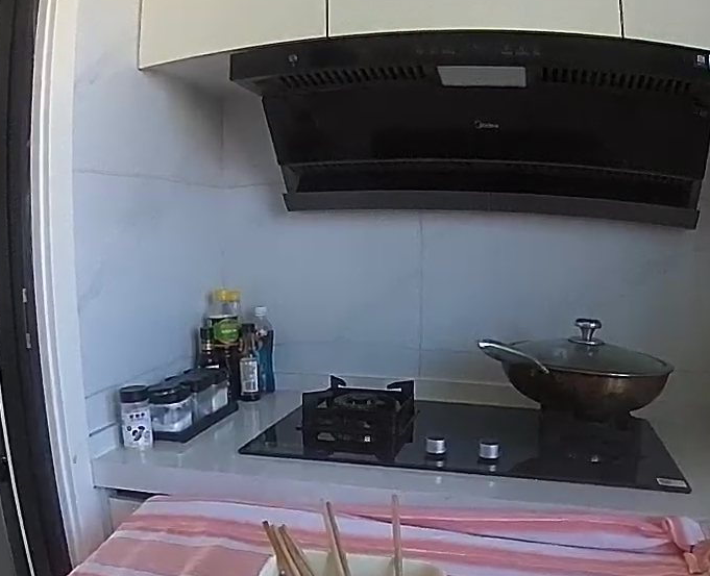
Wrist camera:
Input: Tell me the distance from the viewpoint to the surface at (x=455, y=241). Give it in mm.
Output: 1434 millimetres
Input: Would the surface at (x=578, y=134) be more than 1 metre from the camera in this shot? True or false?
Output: true
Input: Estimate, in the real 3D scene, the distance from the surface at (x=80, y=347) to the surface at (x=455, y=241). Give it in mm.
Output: 822 millimetres
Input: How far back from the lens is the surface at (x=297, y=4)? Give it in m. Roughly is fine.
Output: 1.10 metres
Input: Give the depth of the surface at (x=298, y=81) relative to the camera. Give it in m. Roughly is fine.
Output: 1.18 metres
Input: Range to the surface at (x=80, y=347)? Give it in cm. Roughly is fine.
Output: 102 centimetres
